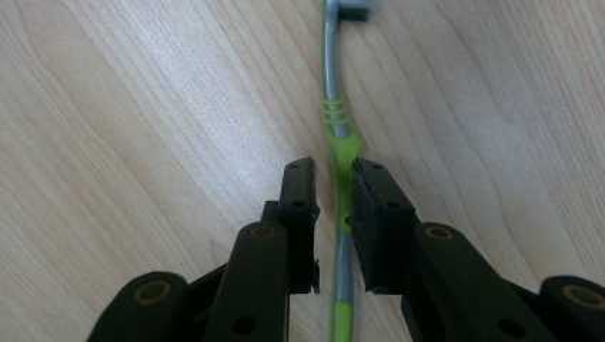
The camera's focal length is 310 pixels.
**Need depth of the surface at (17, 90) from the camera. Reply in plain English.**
The distance from the camera to the surface at (17, 90) is 12.4cm.

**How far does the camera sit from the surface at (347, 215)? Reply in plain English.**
The surface at (347, 215) sits 10.5cm from the camera.

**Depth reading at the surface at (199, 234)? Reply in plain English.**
Relative to the camera, the surface at (199, 234) sits at a depth of 13.5cm.

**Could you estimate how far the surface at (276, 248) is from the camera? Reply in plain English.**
The surface at (276, 248) is at a depth of 6.7cm.

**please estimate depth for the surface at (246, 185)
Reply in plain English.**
The range from the camera to the surface at (246, 185) is 12.9cm.

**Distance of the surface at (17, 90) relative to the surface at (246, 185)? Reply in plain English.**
The surface at (246, 185) and the surface at (17, 90) are 9.9cm apart.

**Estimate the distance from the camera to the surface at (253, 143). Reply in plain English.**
The z-distance from the camera to the surface at (253, 143) is 12.4cm.

